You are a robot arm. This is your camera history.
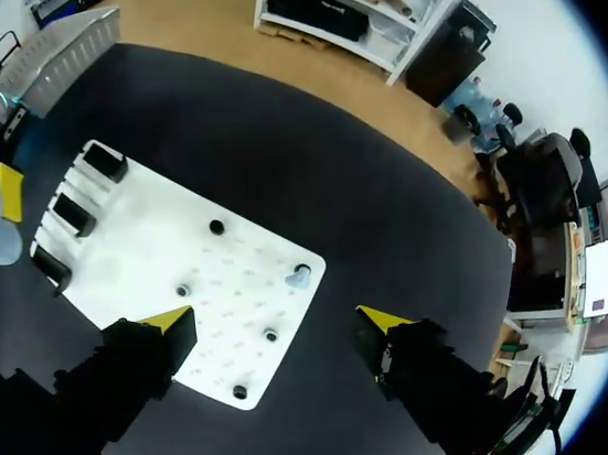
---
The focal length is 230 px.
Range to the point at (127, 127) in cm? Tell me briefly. Its depth is about 19.1 centimetres.
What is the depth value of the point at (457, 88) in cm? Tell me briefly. Somewhere near 136.9 centimetres.
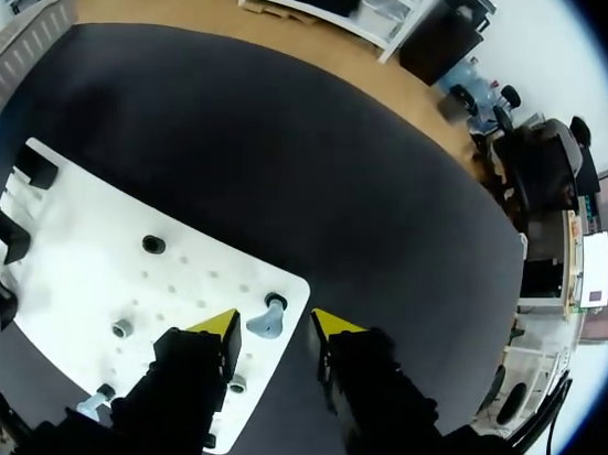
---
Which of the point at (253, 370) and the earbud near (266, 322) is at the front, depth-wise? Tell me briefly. Looks like the earbud near (266, 322).
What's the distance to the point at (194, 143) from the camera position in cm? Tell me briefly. 14.4 centimetres, roughly.
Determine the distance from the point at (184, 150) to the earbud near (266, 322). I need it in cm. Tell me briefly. That's roughly 12.4 centimetres.
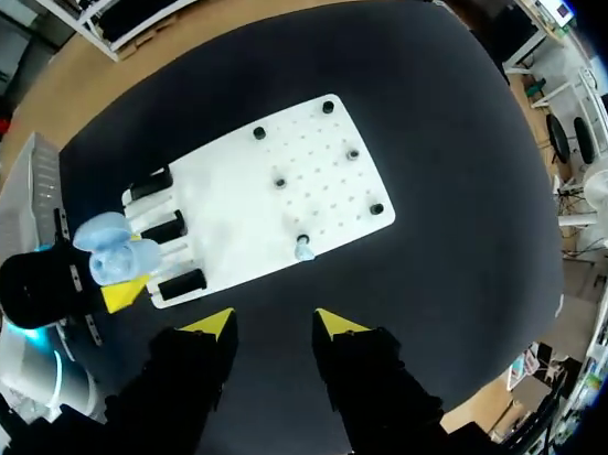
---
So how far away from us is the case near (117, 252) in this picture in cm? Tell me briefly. Its depth is about 10.2 centimetres.
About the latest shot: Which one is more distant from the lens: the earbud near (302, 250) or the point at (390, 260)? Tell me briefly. The point at (390, 260) is more distant.
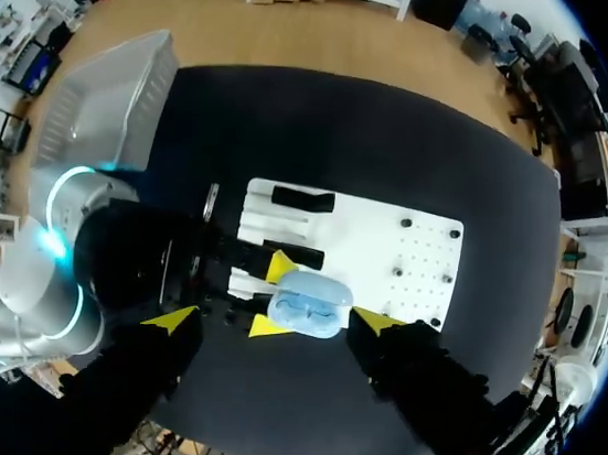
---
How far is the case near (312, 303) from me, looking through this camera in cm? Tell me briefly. It's 13.9 centimetres away.
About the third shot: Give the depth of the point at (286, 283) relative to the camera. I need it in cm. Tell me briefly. The depth is 23.8 centimetres.
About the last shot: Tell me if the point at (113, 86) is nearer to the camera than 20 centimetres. No
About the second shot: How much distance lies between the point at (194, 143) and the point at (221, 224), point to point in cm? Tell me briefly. Somewhere around 6.2 centimetres.
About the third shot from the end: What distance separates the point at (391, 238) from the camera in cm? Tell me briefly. Close to 17.6 centimetres.
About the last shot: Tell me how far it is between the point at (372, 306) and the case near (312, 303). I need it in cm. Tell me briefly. My estimate is 16.1 centimetres.
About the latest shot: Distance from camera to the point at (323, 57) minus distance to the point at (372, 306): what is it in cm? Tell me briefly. The point at (323, 57) sits 81.3 centimetres further back.
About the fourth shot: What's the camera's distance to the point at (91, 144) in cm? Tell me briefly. Roughly 29.6 centimetres.
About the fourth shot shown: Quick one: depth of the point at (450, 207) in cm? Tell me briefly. It's roughly 27.9 centimetres from the lens.
